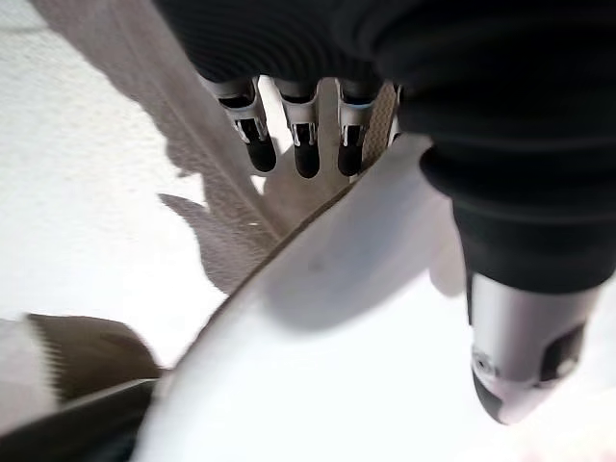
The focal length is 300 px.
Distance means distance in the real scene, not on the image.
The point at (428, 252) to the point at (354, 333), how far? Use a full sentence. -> The straight-line distance between the point at (428, 252) and the point at (354, 333) is 0.048 m.
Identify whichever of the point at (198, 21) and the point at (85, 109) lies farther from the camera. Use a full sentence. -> Comparing the point at (85, 109) and the point at (198, 21), the more distant object is the point at (85, 109).
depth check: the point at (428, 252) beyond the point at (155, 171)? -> No.
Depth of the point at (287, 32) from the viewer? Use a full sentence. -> By my estimate, the point at (287, 32) is 0.065 m from the camera.
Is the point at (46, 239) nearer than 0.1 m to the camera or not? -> No.
